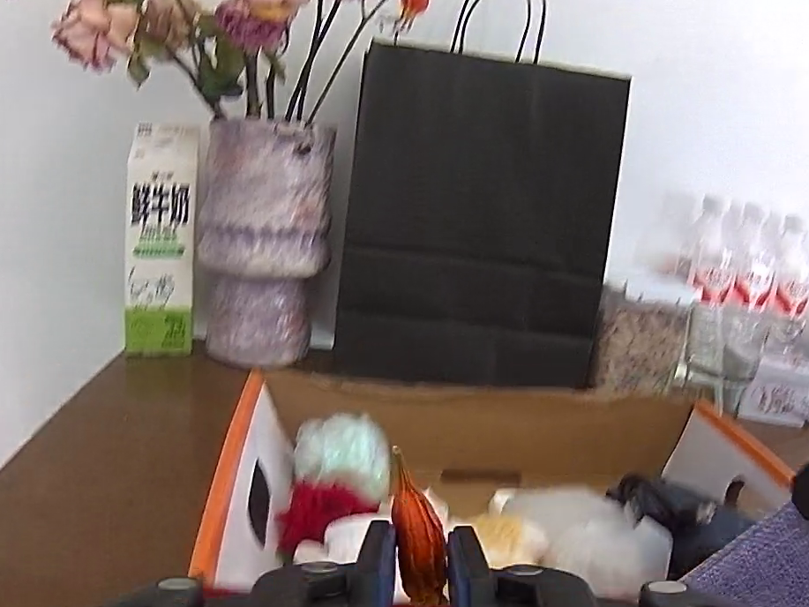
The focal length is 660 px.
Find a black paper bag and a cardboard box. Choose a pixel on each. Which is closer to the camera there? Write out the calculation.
Black paper bag: pixel (484, 178), depth: about 59.6 cm
Cardboard box: pixel (465, 441), depth: about 46.1 cm
Comparison: 46.1 < 59.6
Closer to the camera: cardboard box
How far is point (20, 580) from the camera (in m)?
0.294
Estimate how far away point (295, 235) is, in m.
0.597
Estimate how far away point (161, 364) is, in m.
0.618
